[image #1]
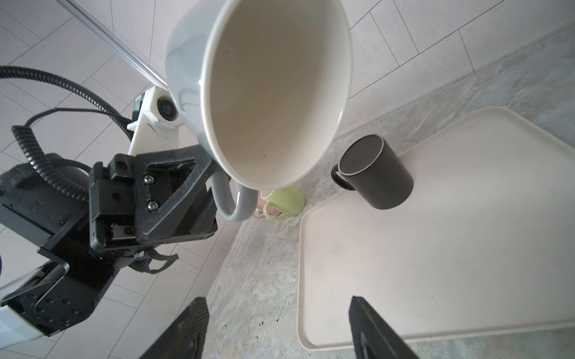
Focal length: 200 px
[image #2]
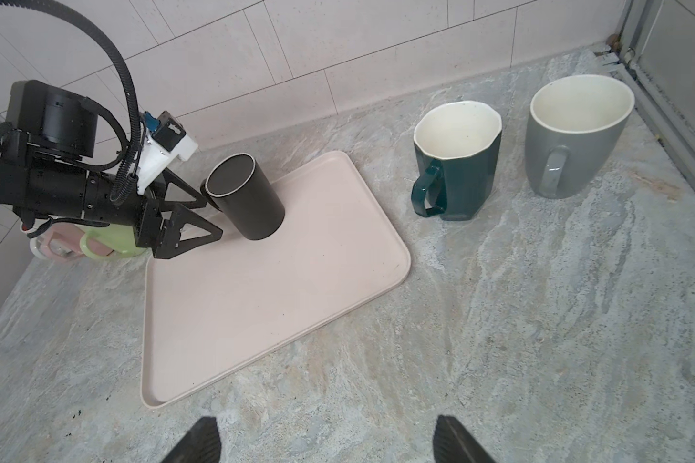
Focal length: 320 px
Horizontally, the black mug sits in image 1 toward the right.
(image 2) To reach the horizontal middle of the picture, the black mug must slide right.
